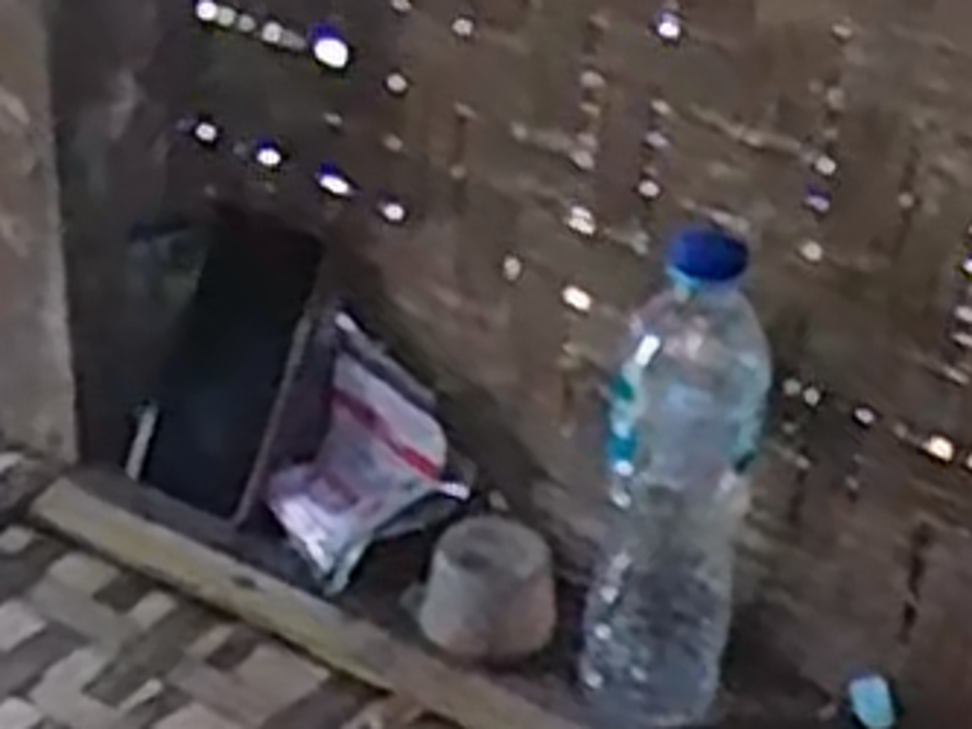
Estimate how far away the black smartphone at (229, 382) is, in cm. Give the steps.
Edges: (275, 216), (183, 503)
True size across the view ≈ 15.3 cm
Apparent size = √((275 − 183)² + (503 − 216)²) = 301 px
Focal length ≈ 2070 px
Distance = focal length × true size / apparent size = 2070 × 15.3 / 301 = 105.2 cm
